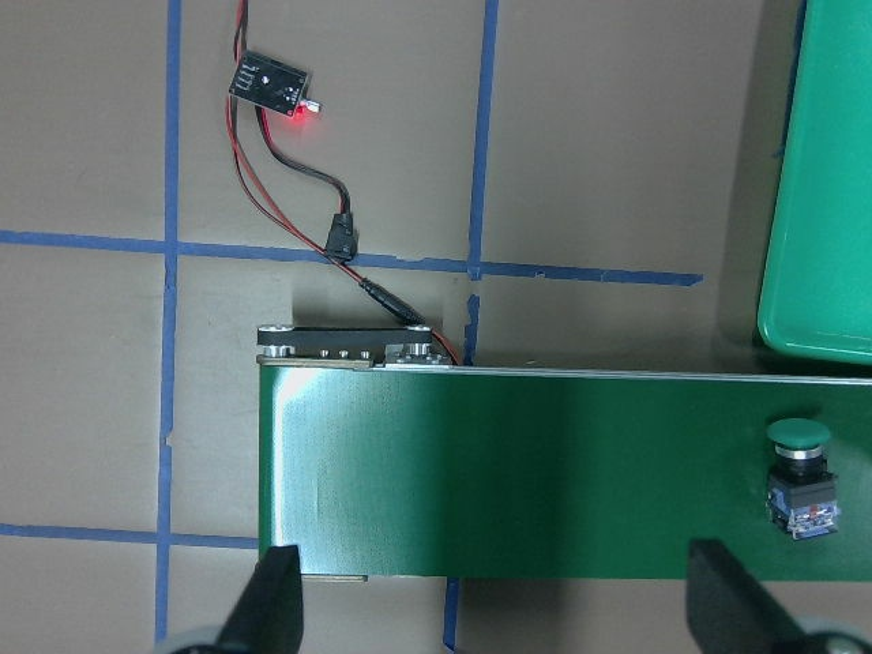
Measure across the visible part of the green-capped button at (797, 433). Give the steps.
Real span ~ 4.2 cm
Opposite edges: (767, 433), (830, 433)
Apparent span = 830 - 767 = 63 px
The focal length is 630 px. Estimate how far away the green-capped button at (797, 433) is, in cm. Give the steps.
Depth = focal length * real span / apparent span = 630 * 4.2 / 63 = 42.0 cm
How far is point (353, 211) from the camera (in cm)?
49.7
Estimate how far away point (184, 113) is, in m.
0.486
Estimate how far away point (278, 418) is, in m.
0.438
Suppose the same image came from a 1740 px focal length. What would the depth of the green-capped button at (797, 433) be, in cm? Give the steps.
Depth = focal length * real span / apparent span = 1740 * 4.2 / 63 = 116.0 cm
